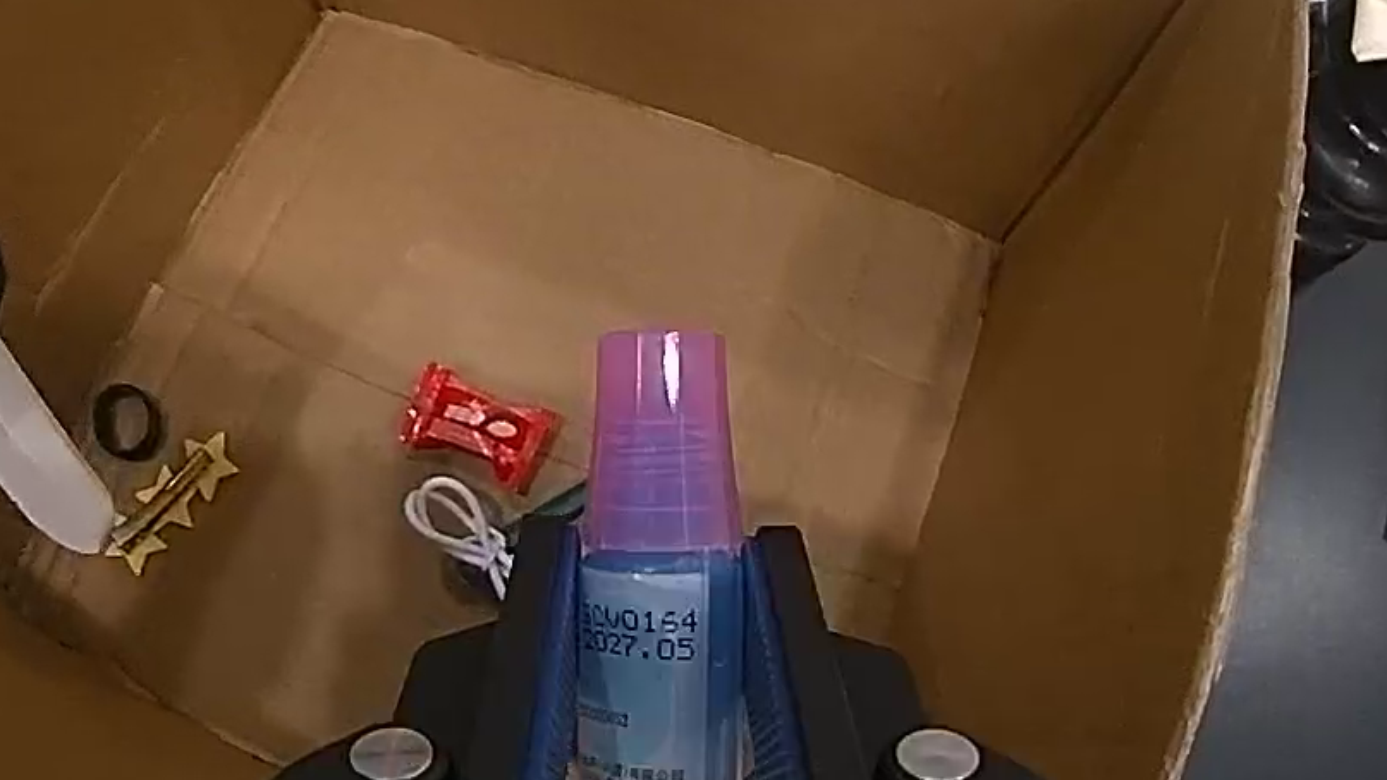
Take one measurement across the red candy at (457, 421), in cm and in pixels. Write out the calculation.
Physical size ≈ 4.8 cm
Edges: (408, 400), (544, 458)
Size in pixels = sqrt((544 - 408)^2 + (458 - 400)^2) = 148 px
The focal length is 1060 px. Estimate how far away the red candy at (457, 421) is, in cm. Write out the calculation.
Depth = focal length * physical size / size in pixels = 1060 * 4.8 / 148 = 34.4 cm
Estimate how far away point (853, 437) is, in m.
0.34
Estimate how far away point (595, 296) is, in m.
0.36
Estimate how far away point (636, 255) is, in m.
0.36
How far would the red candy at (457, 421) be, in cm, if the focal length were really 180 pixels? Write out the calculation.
Depth = focal length * physical size / size in pixels = 180 * 4.8 / 148 = 5.8 cm
